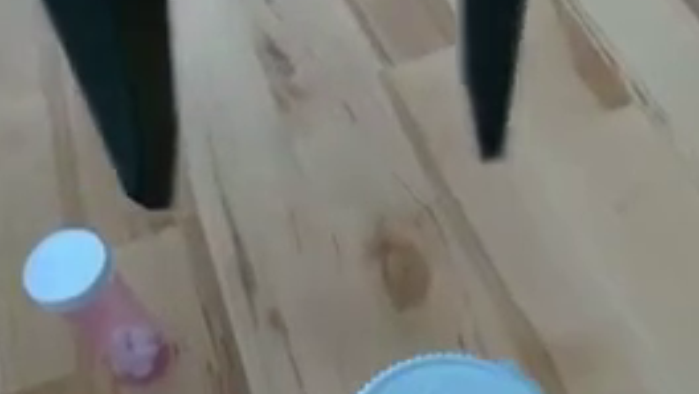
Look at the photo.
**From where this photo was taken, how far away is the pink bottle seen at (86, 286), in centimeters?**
The camera is 25.4 cm from the pink bottle seen at (86, 286).

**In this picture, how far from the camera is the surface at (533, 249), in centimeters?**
I'd estimate 30.7 cm.

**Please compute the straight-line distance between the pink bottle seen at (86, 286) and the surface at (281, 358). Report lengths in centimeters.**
I'd say 7.6 cm.

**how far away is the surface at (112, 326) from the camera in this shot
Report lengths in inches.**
Maybe 10.9 in.

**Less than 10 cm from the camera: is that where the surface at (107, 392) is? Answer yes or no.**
no

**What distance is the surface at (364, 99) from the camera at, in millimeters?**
369 mm from the camera.

